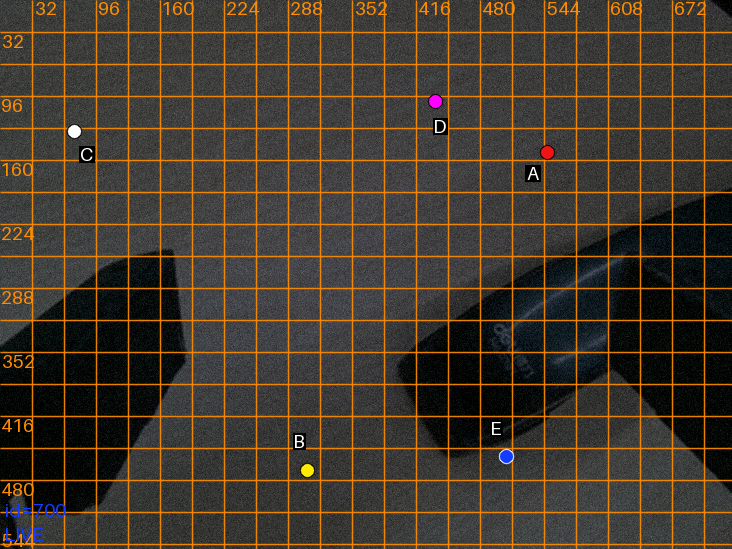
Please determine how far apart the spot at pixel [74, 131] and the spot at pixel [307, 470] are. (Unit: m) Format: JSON {"value_m": 0.191}
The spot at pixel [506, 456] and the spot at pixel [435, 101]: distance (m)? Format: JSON {"value_m": 0.209}
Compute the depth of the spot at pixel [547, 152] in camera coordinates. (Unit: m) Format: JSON {"value_m": 0.306}
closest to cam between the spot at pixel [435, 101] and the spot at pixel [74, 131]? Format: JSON {"value": "spot at pixel [74, 131]"}
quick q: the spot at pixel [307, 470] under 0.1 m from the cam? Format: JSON {"value": false}
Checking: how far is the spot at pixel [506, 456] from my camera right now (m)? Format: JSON {"value_m": 0.202}
